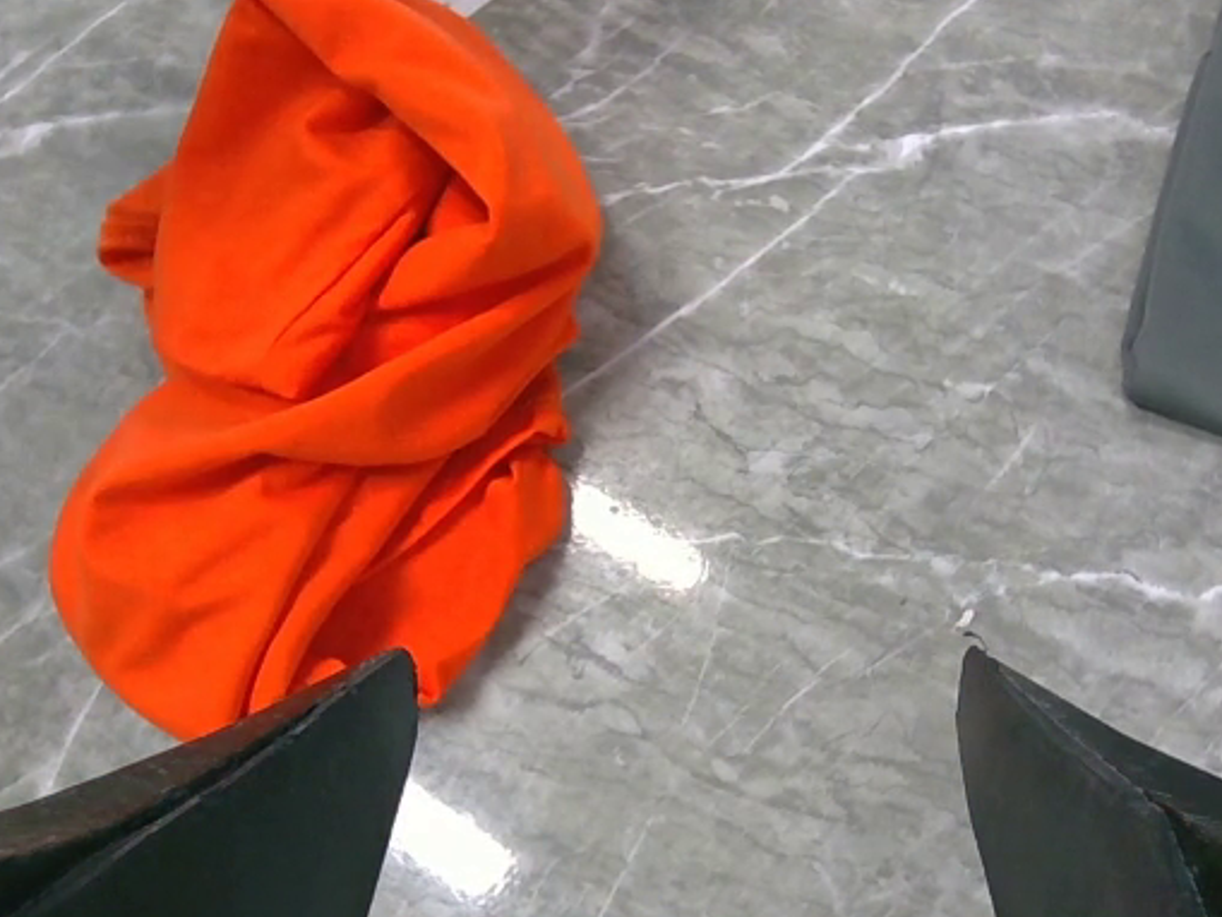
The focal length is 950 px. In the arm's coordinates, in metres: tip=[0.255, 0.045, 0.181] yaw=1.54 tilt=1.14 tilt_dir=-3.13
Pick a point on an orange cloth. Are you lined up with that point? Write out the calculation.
Orange cloth: at (356, 253)
Going straight down, the gripper lands at: (760, 748)
Offset right in the image ≈ -0.125 m
Offset up in the image ≈ 0.155 m
Image right, in the arm's axes = (cos(yaw), sin(yaw)) = (cos(1.54), sin(1.54)) = (0.031, 1.000)
Image up, in the arm's axes = (-sin(yaw), cos(yaw)) = (-1.000, 0.031)
Move = offset right × image right + offset up × image up = -0.125 × (0.031, 1.000) + 0.155 × (-1.000, 0.031) = (-0.159, -0.120) m
Target = tip + move = (0.255, 0.045) + (-0.159, -0.120) = (0.096, -0.075) m
Distance to move = √((-0.159)² + (-0.120)²) = 0.199 m
Lined up (within 0.02 m)? 0.199 ≥ 0.02, so no
